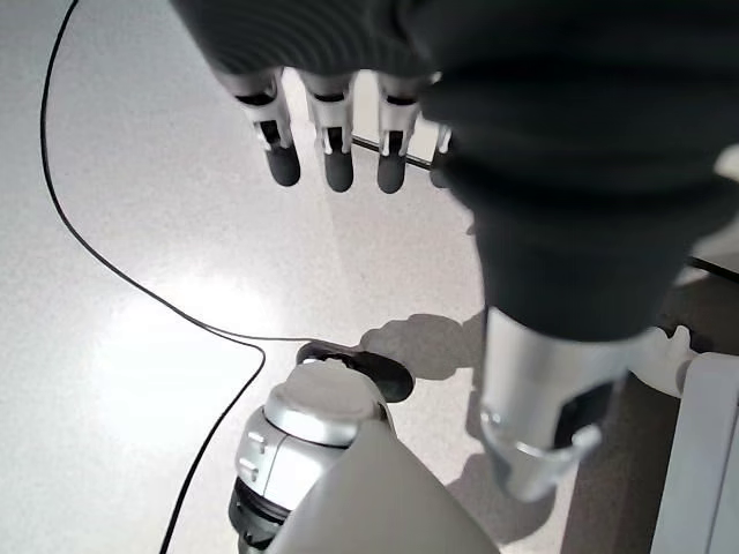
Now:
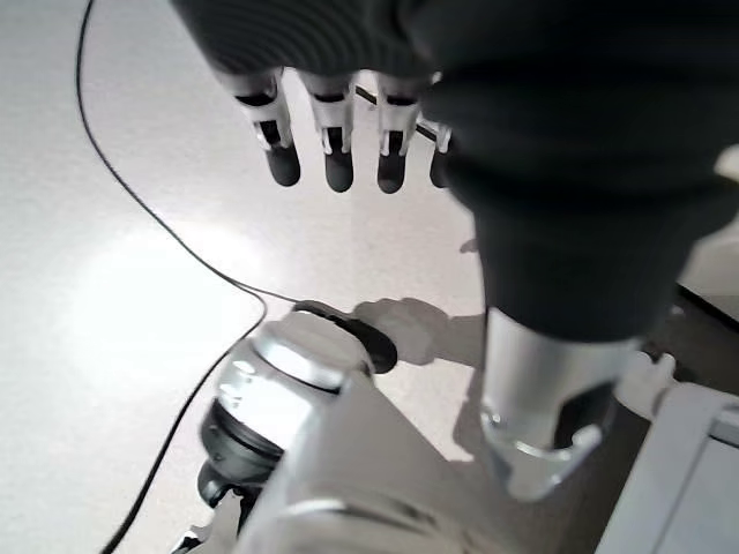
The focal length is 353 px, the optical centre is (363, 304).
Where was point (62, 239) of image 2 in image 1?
[60, 332]
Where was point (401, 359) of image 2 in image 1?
[417, 382]
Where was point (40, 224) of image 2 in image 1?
[36, 321]
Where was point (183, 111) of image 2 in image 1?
[154, 182]
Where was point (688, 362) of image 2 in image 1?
[704, 329]
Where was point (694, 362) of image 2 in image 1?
[710, 327]
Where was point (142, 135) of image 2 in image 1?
[120, 214]
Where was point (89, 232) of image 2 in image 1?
[85, 319]
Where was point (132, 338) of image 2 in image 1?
[146, 416]
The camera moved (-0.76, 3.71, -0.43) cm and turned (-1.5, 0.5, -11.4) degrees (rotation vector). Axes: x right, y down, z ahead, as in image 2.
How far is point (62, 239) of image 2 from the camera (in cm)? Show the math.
In image 1: (60, 332)
Lens distortion: too large to triangulate
Depth by eye: about 60.1 cm
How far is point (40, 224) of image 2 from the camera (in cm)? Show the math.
In image 1: (36, 321)
Lens distortion: too large to triangulate
Depth by eye: about 60.1 cm
